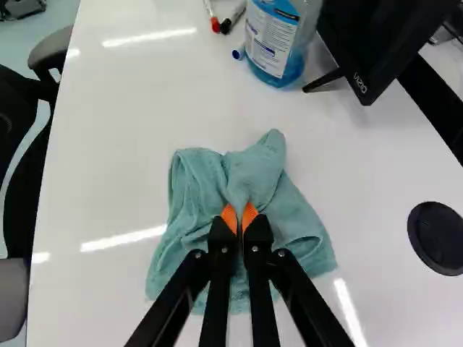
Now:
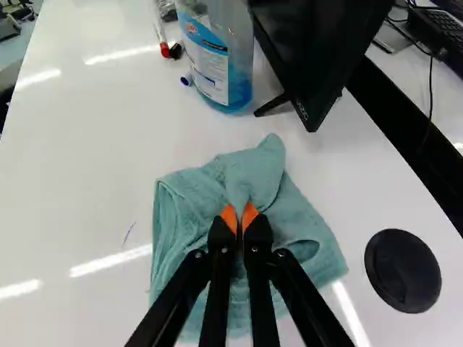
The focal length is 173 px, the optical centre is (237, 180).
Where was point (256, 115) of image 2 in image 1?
[305, 91]
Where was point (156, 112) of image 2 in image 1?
[209, 81]
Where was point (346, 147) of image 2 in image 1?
[392, 126]
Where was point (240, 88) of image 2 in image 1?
[296, 62]
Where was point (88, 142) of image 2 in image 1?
[147, 104]
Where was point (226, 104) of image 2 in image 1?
[280, 76]
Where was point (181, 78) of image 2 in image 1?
[233, 51]
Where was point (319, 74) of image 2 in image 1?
[386, 47]
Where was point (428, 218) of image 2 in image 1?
out of view
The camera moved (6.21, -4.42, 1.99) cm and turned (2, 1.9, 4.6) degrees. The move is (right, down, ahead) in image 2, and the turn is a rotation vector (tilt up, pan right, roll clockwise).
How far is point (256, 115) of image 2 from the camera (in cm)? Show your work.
In image 1: (305, 91)
Lens distortion: small
Corrected for the turn = (305, 91) rotated by (-2, -1.9, -4.6) degrees = (290, 95)
Shift in x = 290 − 256 = 34 px
Pixels from centre = 290 − 237 = 53 px
Depth = (focal length × move right − pixels from centre × move ahead) / shift = (173 × 6.21 − 53 × 1.99) / 34 = (1074.33 − 105.47) / 34 = 968.86 / 34 = 28.5 cm
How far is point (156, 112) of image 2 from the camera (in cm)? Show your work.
In image 1: (209, 81)
Lens distortion: small
Corrected for the turn = (209, 81) rotated by (-2, -1.9, -4.6) degrees = (196, 91)
Shift in x = 196 − 156 = 40 px
Pixels from centre = 196 − 237 = -41 px
Depth = (focal length × move right − pixels from centre × move ahead) / shift = (173 × 6.21 − (-41) × 1.99) / 40 = (1074.33 − (-81.59)) / 40 = 1155.92 / 40 = 28.9 cm
